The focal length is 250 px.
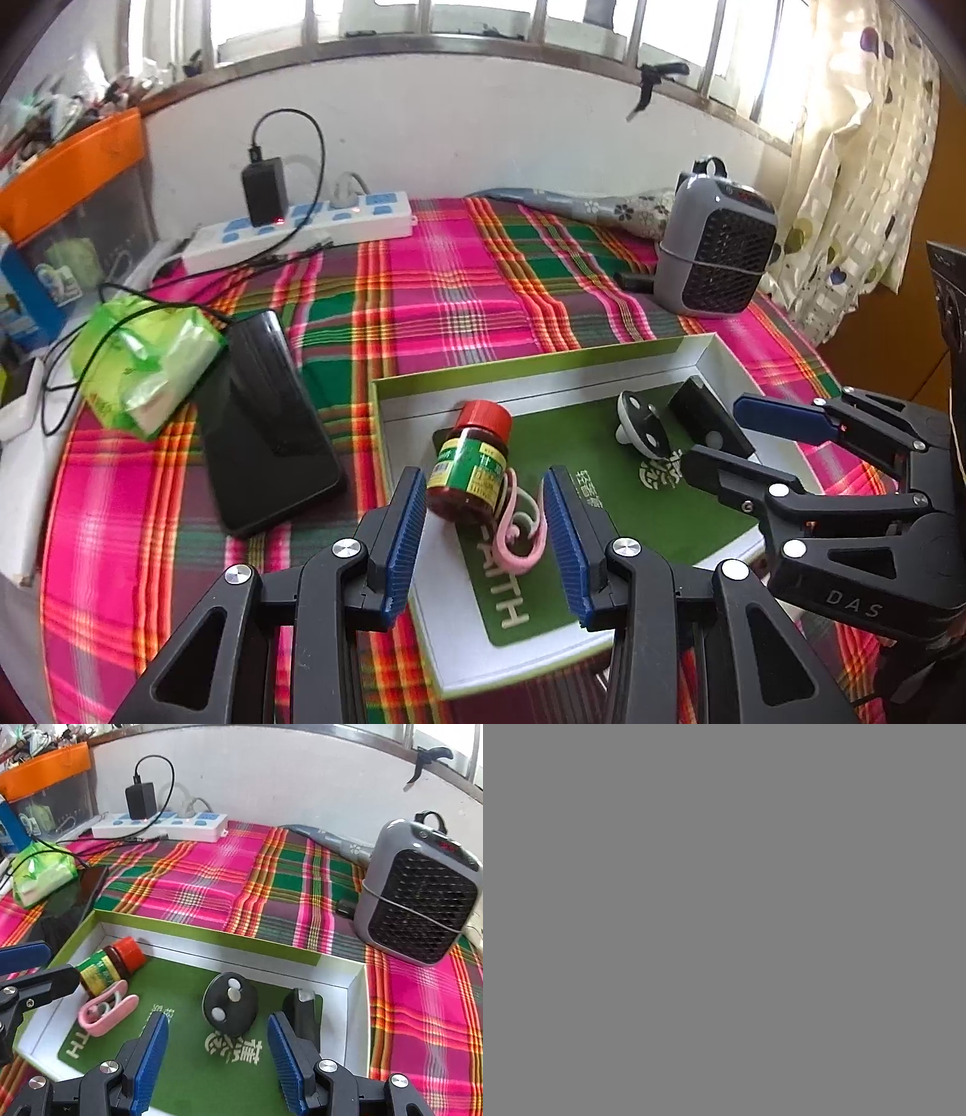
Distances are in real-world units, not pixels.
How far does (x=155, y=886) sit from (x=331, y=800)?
13.13 inches

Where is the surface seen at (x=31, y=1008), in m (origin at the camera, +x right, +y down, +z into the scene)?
(-0.103, 0.040, 0.087)

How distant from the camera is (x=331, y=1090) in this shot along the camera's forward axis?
0.200 ft

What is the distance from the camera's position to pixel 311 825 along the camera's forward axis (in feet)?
1.431

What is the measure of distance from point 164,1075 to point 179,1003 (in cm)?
5.7

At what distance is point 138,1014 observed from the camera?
0.552ft

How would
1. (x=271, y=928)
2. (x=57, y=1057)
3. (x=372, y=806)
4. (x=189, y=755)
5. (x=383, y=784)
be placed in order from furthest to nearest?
(x=189, y=755) > (x=372, y=806) > (x=383, y=784) > (x=271, y=928) > (x=57, y=1057)

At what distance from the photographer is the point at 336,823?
1.369ft

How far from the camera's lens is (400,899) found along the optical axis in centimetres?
18.6

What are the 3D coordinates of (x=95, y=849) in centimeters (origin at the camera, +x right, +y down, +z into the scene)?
(-25.0, -13.2, 37.9)

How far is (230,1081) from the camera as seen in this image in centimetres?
13.8

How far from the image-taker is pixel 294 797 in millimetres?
414

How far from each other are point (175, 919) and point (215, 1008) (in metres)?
0.120

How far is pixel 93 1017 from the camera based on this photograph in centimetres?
15.2

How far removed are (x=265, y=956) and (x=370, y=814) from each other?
1.183 feet

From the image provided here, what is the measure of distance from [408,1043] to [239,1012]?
0.148m

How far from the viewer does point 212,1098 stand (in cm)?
12.9

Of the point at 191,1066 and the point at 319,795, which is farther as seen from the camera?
the point at 319,795

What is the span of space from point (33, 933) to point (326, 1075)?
30.5cm

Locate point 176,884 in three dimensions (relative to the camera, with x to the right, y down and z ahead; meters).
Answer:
(-0.073, -0.042, 0.280)

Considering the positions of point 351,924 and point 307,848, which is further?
point 307,848

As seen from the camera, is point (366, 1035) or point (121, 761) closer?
point (366, 1035)

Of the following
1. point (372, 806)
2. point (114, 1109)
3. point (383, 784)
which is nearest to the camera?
point (114, 1109)
